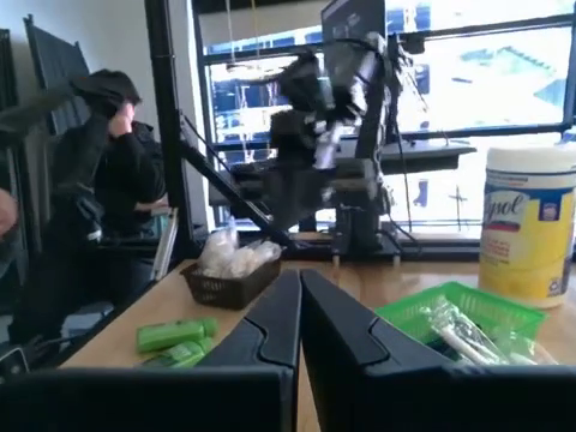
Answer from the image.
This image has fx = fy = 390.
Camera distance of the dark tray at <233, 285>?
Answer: 555 millimeters.
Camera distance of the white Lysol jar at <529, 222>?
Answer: 497 millimeters.
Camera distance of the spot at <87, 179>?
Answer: 841 millimeters.
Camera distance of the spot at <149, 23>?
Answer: 680 millimeters.
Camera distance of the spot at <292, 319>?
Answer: 74 millimeters.
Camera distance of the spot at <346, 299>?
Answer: 84 millimeters.
